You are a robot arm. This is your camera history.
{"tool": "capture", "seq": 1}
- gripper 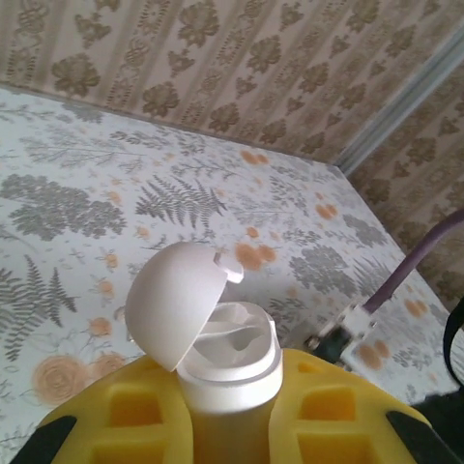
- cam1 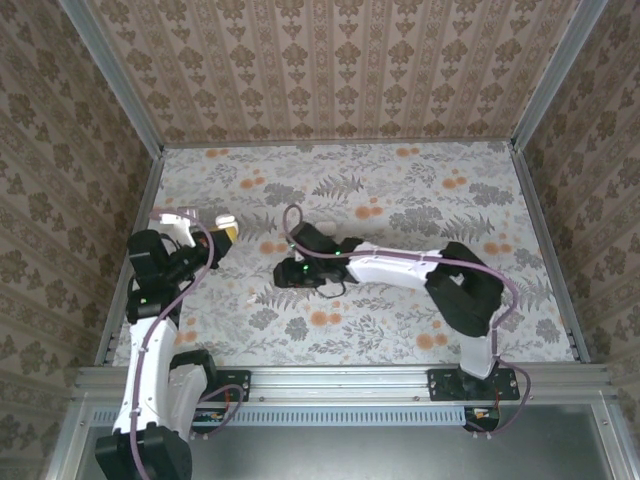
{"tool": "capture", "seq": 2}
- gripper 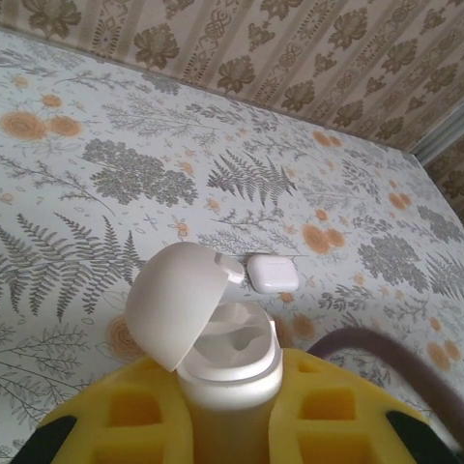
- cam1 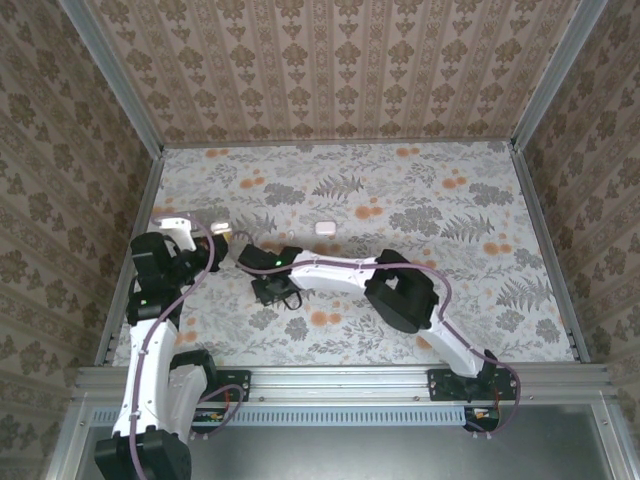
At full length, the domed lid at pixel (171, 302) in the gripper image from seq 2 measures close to 24 mm.
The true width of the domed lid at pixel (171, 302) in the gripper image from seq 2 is 16 mm.
